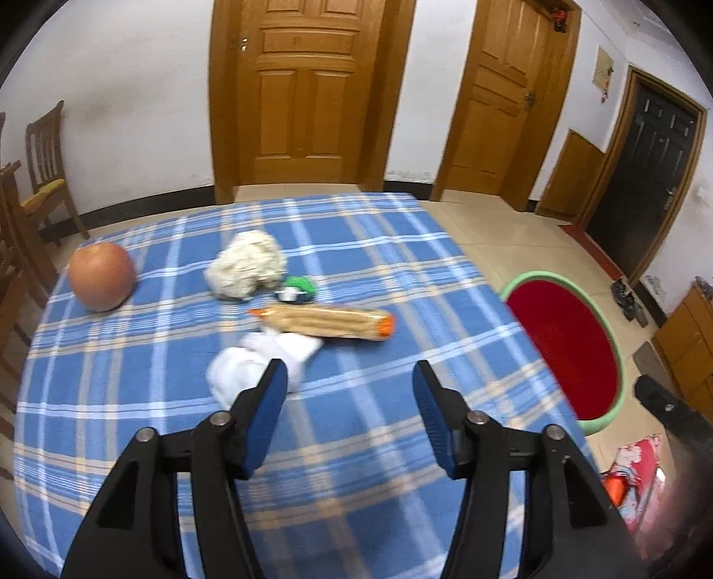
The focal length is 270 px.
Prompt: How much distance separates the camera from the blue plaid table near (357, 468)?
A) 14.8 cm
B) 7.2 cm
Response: A

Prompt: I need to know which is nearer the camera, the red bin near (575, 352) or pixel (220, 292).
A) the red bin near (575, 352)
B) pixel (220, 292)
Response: B

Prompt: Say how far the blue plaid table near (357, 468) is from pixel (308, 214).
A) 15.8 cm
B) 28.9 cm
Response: B

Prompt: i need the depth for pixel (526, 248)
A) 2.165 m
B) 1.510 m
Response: B

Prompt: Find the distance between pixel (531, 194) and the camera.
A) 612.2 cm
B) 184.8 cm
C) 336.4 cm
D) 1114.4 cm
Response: B

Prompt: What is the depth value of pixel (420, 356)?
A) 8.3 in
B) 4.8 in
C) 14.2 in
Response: A

